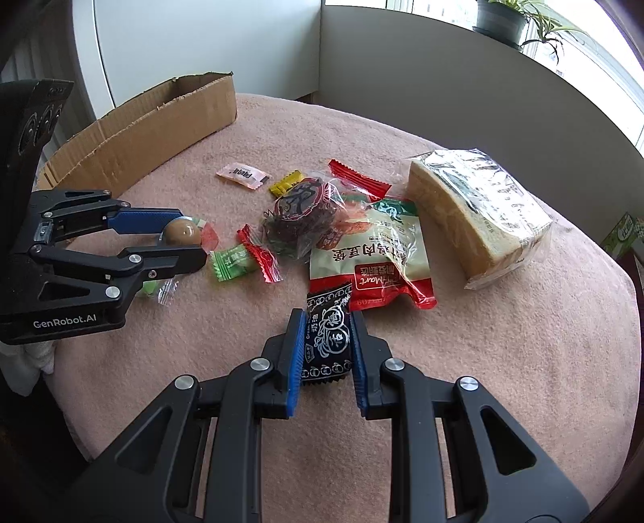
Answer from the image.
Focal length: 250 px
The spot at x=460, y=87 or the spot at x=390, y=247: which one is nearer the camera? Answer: spot at x=390, y=247
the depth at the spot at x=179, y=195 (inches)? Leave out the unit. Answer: 7.2
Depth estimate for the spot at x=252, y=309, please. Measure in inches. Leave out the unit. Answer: 5.1
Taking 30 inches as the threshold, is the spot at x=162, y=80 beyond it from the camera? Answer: no
